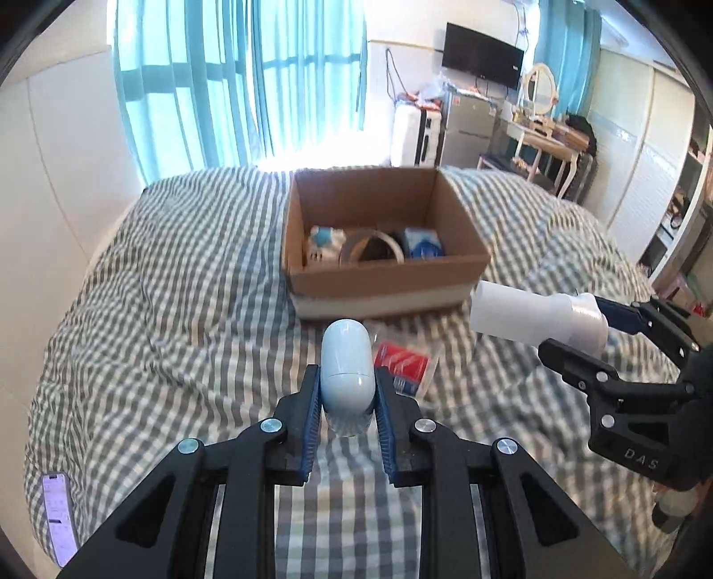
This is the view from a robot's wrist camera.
What's the z-distance of the pale blue capsule case near (x=348, y=365) from the camera, in m?
0.100 m.

What's the 3D distance the point at (x=153, y=348) to the checked bedding near (x=178, y=312), in m?
0.064 m.

Does the camera see the point at (x=153, y=348) from a shorter distance than the red-labelled tub near (x=401, y=363)?
No.

Find the distance between the checked bedding near (x=178, y=312) and the camera. Answer in m.
0.330 m.

How far is it from the red-labelled tub near (x=401, y=363) over to the pale blue capsule case near (x=348, y=365), in m?
0.167 m.

The point at (x=354, y=303) and the point at (x=206, y=427): distance, in m?
0.203 m.

Where along the depth axis is the point at (x=206, y=427), counting from the camera, in m?
0.229 m.

delta depth the point at (x=266, y=103) vs the point at (x=325, y=477), in m?
1.548 m.

